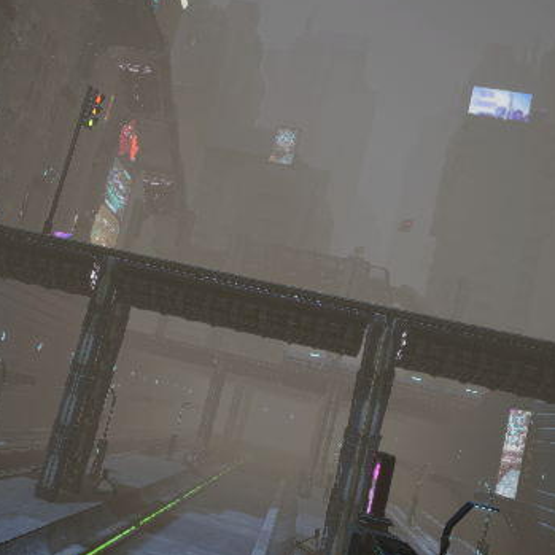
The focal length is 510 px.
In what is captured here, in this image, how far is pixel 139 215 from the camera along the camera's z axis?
230 ft

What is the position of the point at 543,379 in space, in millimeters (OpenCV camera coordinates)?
(11263, 4510, 22096)

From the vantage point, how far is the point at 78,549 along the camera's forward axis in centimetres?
1780

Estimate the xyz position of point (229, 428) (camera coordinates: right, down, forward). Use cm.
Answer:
(-744, 2348, 7519)

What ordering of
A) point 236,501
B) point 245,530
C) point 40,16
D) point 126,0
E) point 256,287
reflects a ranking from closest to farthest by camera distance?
point 256,287 → point 245,530 → point 236,501 → point 126,0 → point 40,16

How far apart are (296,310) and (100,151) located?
139 feet

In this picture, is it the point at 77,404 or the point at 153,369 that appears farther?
the point at 153,369

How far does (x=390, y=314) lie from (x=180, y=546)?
15.4 meters

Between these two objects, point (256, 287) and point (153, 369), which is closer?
point (256, 287)

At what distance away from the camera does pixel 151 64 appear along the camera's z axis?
55164 millimetres

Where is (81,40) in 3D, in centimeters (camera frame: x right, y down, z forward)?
(-1856, -2173, 5027)

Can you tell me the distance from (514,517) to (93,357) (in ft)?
92.1

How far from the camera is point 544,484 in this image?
3229 cm

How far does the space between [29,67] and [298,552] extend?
52587 mm

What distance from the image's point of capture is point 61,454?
73.4 ft

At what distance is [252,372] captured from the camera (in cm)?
5731

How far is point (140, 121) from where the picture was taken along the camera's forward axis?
199ft

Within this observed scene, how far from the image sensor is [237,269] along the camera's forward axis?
71996 millimetres

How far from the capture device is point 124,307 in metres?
26.4

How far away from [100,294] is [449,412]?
142 feet

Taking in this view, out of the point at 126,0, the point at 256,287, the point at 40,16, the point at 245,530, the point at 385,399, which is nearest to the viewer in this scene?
the point at 385,399

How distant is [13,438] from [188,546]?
19656 millimetres
